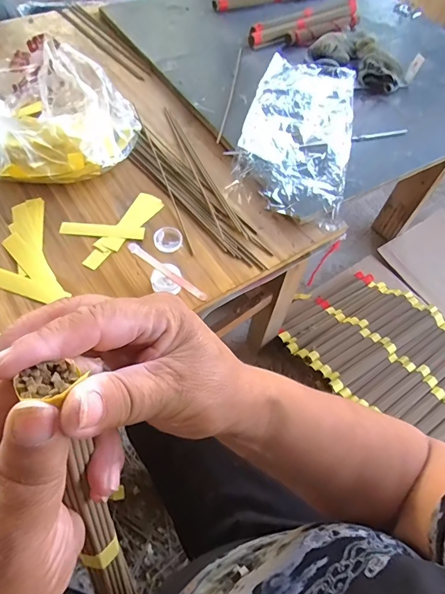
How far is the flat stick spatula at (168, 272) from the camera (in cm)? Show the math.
Edges: (128, 244), (206, 300)
Physical span ≈ 11.8 cm
Span in the image = √((206 − 128)² + (300 − 244)²) = 96 px
Focal length ≈ 390 px
Distance = focal length × physical span ÷ span in the image = 390 × 11.8 ÷ 96 = 47.9 cm
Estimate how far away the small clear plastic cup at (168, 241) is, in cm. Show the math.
Edges: (153, 240), (183, 240)
Physical span ≈ 4.1 cm
Span in the image = 183 − 153 = 30 px
Distance = focal length × physical span ÷ span in the image = 390 × 4.1 ÷ 30 = 53.3 cm
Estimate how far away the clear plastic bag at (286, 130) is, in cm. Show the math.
Edges: (313, 63), (279, 213)
Physical span ≈ 25.4 cm
Span in the image = √((313 − 279)² + (213 − 63)²) = 154 px
Distance = focal length × physical span ÷ span in the image = 390 × 25.4 ÷ 154 = 64.3 cm
